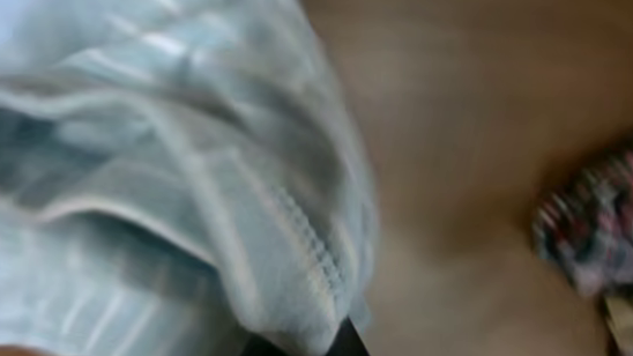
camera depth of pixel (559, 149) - 0.255 metres
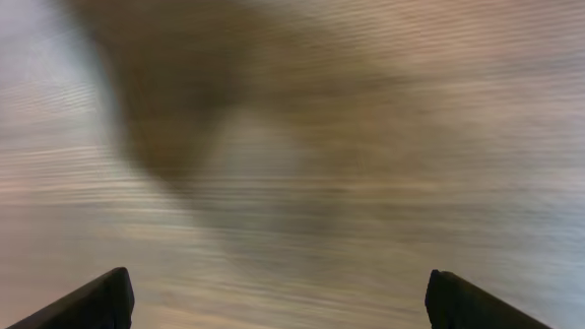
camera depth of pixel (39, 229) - 0.274 metres
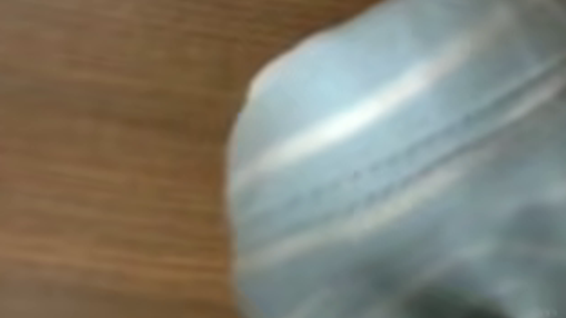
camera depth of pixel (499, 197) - 0.104 metres
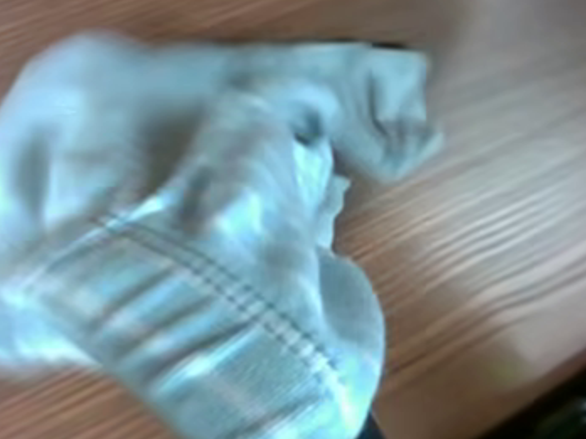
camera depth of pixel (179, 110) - 0.257 metres
